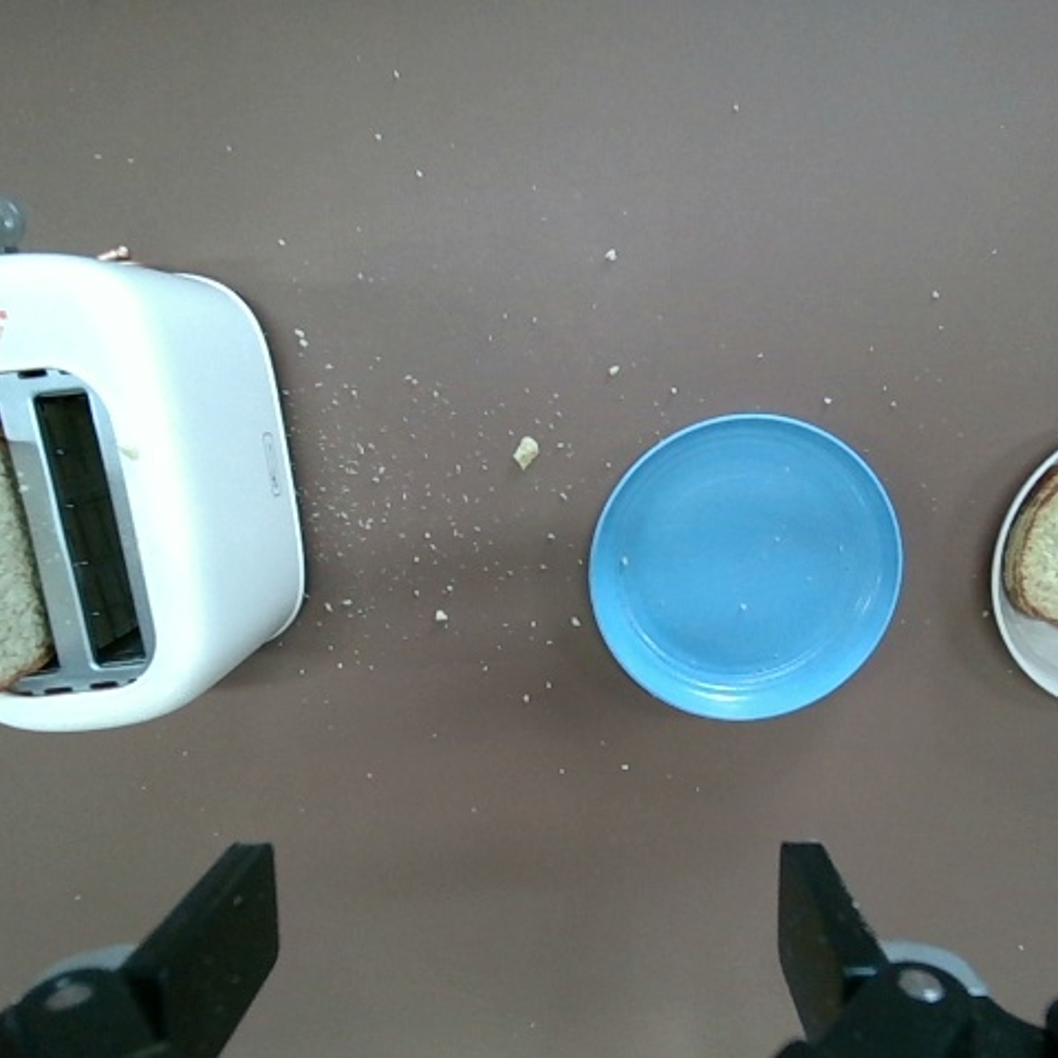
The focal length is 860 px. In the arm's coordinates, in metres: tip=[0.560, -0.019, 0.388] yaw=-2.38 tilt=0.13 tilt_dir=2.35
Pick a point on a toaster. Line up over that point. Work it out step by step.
Toaster: pixel (179, 439)
Spot straight below the gripper: (567, 500)
Offset right in the picture: about -0.175 m
Offset up in the picture: about 0.057 m
Picture right, in the arm's axes = (cos(yaw), sin(yaw)) = (cos(-2.38), sin(-2.38)) = (-0.724, -0.690)
Picture up, in the arm's axes = (-sin(yaw), cos(yaw)) = (0.690, -0.724)
Move = offset right * picture right + offset up * picture up = -0.175 * (-0.724, -0.690) + 0.057 * (0.690, -0.724) = (0.166, 0.079) m
Target = tip + move = (0.560, -0.019) + (0.166, 0.079) = (0.726, 0.060) m
Length of the move = sqrt(0.166^2 + 0.079^2) = 0.184 m
Lined up before the move (within 0.02 m)? 0.184 >= 0.02, so no
